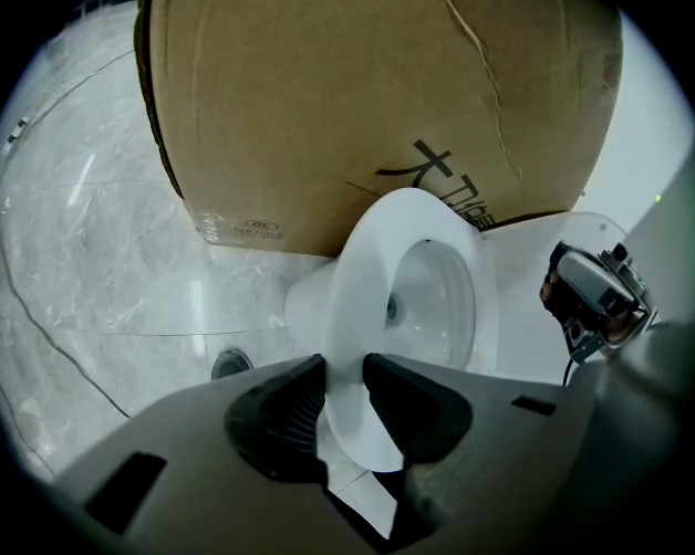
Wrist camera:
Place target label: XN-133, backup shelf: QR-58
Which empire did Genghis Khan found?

The Mongol Empire

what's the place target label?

XN-133

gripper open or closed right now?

Partly open, around the seat's edge

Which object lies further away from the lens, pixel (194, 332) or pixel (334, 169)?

Pixel (194, 332).

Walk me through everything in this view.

A white toilet sits in the middle on a pale, shiny tiled floor, and the black-tipped gripper is over its seat. A big brown cardboard box with dark printed characters stands behind it, and a small device with a cable is off to the right. Part of a dark shoe and some thin cables show on the left side.

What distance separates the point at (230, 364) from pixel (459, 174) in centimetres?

About 55.2 cm.

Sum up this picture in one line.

A wide-angle wrist view of a gripper at the seat of a white toilet, with a large cardboard box next to it on a tiled floor.

